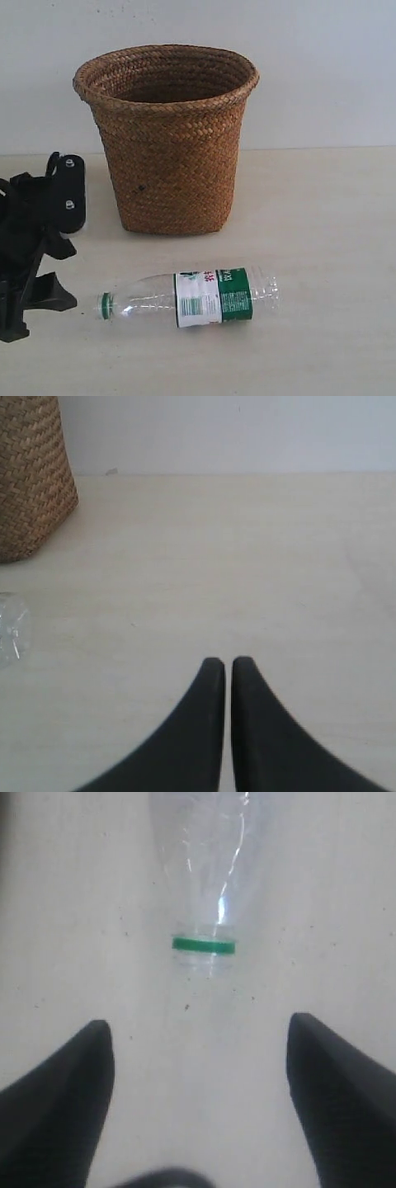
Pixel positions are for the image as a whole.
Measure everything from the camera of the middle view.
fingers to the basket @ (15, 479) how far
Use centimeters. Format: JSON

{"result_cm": 41.4}

